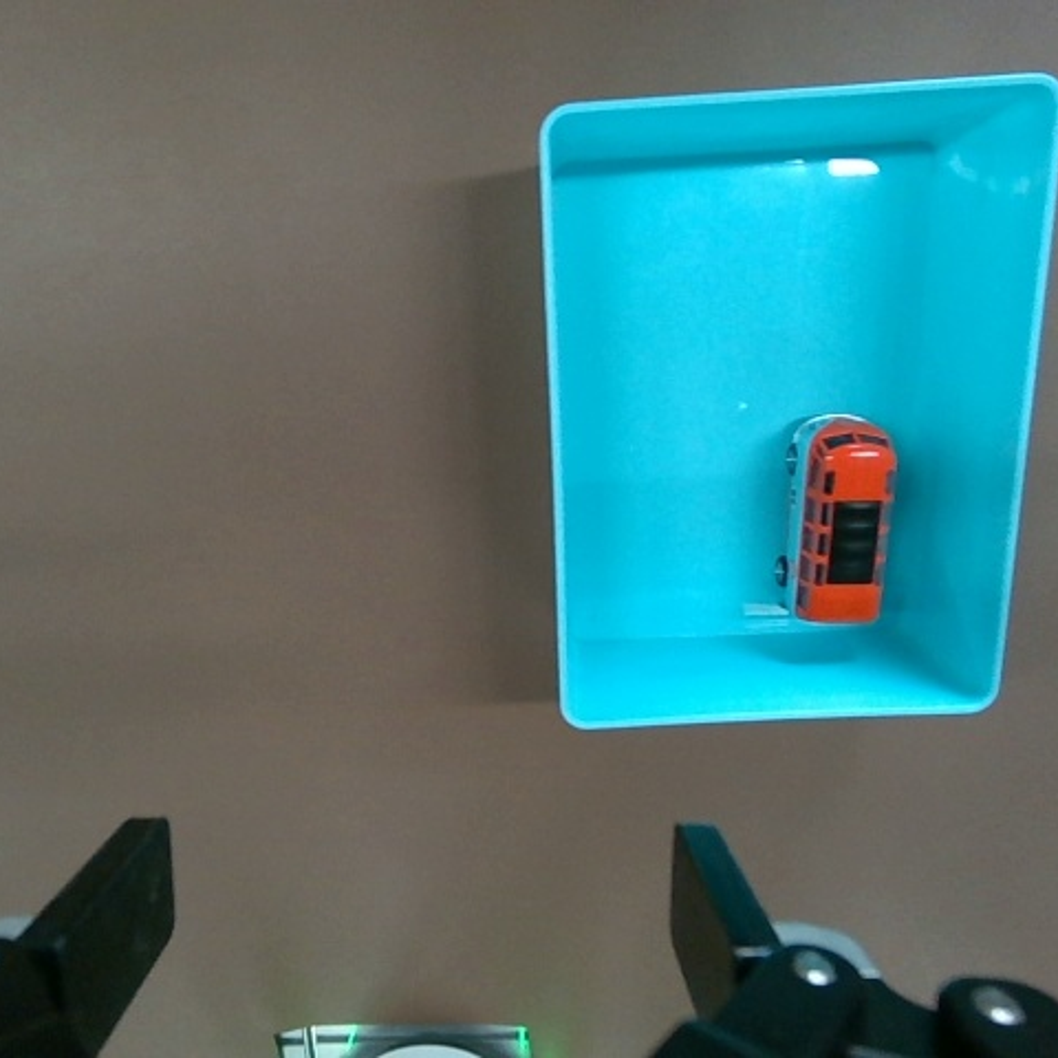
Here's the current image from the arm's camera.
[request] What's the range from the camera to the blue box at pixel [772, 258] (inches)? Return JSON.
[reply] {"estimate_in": 20}
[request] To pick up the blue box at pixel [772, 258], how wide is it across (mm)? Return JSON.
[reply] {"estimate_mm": 256}
